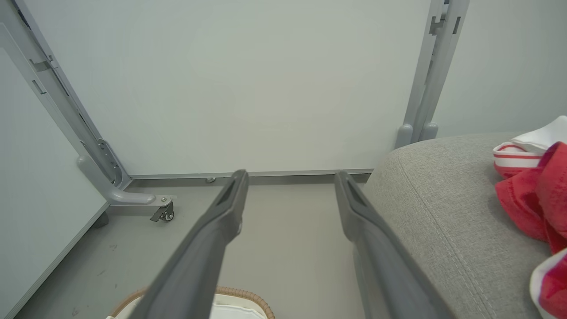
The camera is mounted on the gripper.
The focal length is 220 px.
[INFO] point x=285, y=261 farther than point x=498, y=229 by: 34.8 cm.
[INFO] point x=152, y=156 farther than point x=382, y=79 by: 18.8 cm.
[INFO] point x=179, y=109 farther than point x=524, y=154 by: 40.5 cm.
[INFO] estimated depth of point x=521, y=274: 17.3 cm.
